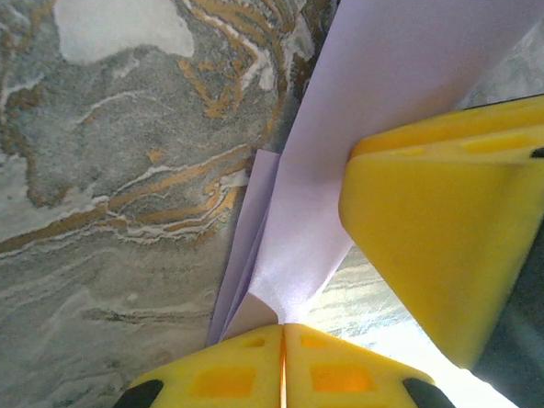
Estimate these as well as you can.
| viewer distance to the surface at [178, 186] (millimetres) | 71 |
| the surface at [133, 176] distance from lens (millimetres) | 66 |
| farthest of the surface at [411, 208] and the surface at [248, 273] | surface at [248, 273] |
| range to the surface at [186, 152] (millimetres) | 70 |
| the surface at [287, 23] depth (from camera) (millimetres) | 75 |
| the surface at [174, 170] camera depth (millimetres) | 70 |
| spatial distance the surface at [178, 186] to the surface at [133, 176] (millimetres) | 9 |
